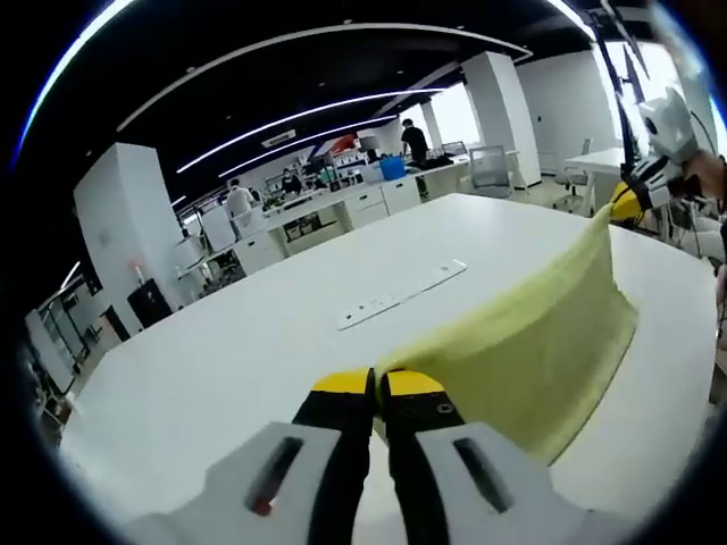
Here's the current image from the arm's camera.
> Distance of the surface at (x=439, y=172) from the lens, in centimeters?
285.6 cm
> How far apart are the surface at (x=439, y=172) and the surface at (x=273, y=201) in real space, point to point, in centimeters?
382.6 cm
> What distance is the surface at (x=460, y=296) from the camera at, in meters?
0.409 m
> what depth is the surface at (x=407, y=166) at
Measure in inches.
105.3 in
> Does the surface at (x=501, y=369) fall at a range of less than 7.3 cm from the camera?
no
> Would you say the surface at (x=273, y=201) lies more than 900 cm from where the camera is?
no
